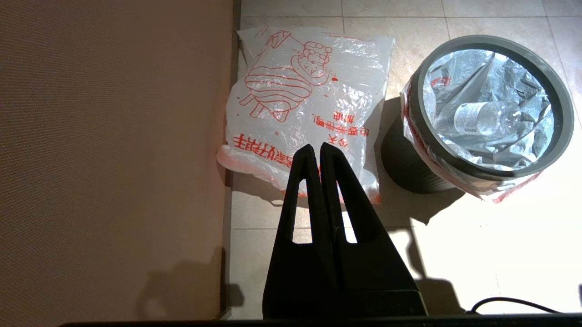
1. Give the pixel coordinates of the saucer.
no saucer visible
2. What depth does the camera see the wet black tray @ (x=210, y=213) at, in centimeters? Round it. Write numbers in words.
wet black tray not found
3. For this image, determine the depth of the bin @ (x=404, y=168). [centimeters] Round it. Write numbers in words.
sixty-nine centimetres
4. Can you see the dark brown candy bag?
no
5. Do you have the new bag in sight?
yes
